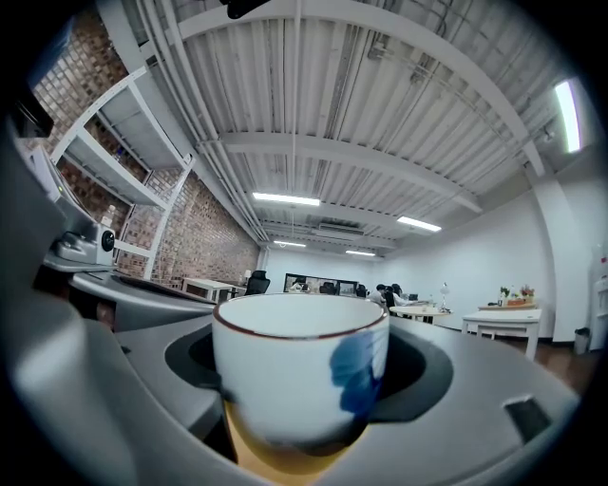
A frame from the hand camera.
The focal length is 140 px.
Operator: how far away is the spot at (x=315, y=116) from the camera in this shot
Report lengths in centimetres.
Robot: 136.7cm
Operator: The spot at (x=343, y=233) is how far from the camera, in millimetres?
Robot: 3734mm
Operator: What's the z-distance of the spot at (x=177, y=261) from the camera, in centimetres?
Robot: 161.2cm
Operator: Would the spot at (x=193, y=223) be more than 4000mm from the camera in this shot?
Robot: no
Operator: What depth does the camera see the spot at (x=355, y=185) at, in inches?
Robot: 95.6in
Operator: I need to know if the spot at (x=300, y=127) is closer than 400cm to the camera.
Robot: yes
